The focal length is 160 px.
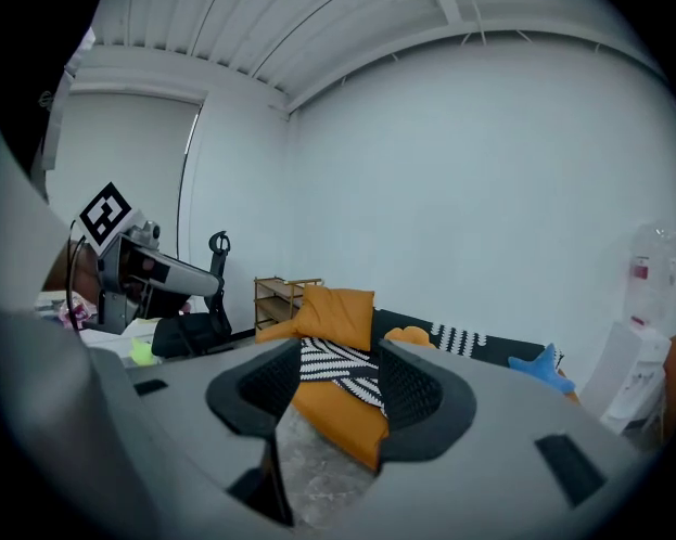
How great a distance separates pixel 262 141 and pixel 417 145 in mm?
1696

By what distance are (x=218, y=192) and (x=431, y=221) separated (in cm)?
184.5

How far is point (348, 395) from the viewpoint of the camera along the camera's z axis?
26.73 inches

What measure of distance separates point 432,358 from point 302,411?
36.61 inches

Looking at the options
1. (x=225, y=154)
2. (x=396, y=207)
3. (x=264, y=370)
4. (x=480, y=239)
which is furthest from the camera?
(x=225, y=154)

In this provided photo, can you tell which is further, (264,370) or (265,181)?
(265,181)

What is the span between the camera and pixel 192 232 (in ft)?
3.94

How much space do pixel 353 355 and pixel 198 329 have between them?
3.620ft

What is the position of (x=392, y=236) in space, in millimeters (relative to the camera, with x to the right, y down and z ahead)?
(356, -216, 1025)

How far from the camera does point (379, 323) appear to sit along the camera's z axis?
1030 millimetres

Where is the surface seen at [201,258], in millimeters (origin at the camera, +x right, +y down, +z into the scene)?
(-1289, -93, 1284)

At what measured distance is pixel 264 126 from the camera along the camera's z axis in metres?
1.46

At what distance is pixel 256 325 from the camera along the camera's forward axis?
1679mm

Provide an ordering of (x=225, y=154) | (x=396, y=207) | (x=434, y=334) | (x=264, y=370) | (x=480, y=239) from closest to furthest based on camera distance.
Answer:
(x=264, y=370) → (x=480, y=239) → (x=434, y=334) → (x=396, y=207) → (x=225, y=154)

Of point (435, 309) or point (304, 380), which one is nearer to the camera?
point (304, 380)

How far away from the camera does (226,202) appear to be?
1.37 metres

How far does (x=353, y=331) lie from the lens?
99.6 centimetres

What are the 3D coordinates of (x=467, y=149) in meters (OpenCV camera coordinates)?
(0.743, -0.686, 0.648)

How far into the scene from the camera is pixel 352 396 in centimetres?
67.2

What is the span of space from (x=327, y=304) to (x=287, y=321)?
305 mm

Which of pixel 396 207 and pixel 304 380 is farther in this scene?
pixel 396 207

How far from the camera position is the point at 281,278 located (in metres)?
1.88

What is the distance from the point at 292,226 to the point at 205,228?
88.5 cm
